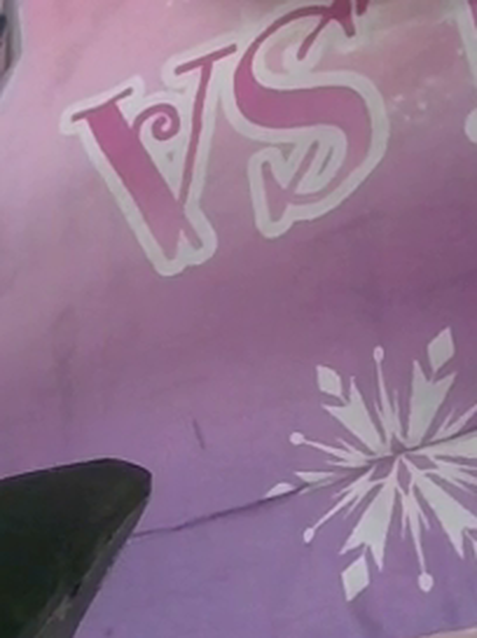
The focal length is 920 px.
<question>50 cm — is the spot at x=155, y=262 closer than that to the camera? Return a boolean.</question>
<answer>True</answer>
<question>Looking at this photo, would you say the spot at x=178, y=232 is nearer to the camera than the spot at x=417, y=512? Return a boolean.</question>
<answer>False</answer>
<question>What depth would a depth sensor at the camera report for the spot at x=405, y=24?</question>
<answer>About 27.0 cm</answer>
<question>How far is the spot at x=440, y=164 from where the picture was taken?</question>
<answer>About 25.6 cm</answer>
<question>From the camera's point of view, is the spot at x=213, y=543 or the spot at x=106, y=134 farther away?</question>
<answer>The spot at x=106, y=134</answer>
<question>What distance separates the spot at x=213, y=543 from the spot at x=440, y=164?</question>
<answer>About 12.6 cm</answer>
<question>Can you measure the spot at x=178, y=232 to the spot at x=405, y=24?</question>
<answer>About 9.8 cm</answer>
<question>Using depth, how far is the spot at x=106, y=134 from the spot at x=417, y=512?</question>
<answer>About 16.7 cm</answer>
